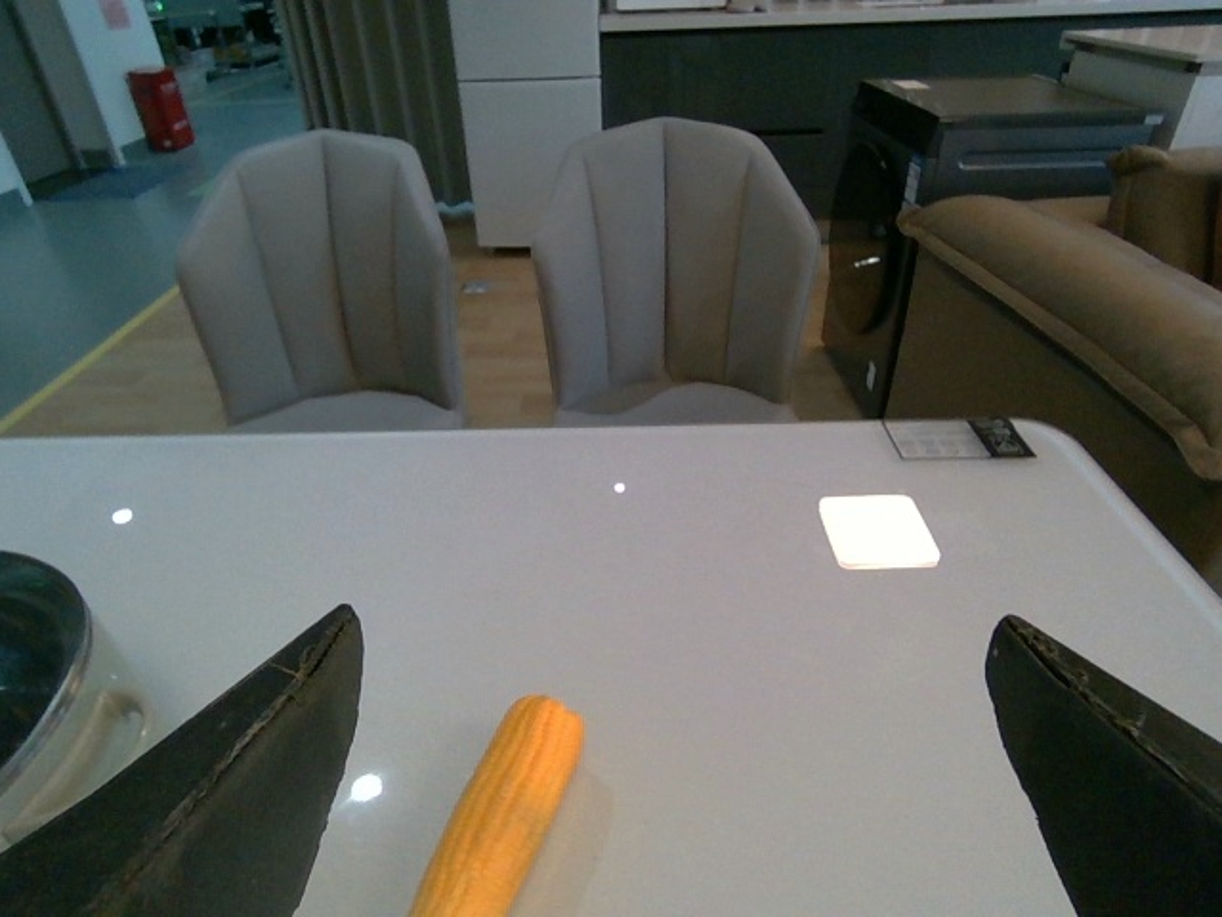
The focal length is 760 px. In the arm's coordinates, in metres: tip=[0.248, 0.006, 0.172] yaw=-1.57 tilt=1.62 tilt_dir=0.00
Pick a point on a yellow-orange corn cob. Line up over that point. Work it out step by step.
Yellow-orange corn cob: at (503, 803)
Where the gripper would land: below the image
Offset right in the image ≈ -0.072 m
Offset up in the image ≈ 0.189 m
Image right, in the arm's axes = (cos(yaw), sin(yaw)) = (cos(-1.57), sin(-1.57)) = (0.001, -1.000)
Image up, in the arm's axes = (-sin(yaw), cos(yaw)) = (1.000, 0.001)
Move = offset right × image right + offset up × image up = -0.072 × (0.001, -1.000) + 0.189 × (1.000, 0.001) = (0.189, 0.072) m
Goal = tip + move = (0.248, 0.006) + (0.189, 0.072) = (0.437, 0.078) m
Distance to move = √(0.189² + 0.072²) = 0.202 m
Already lined up (within 0.02 m)? 0.202 ≥ 0.02, so no
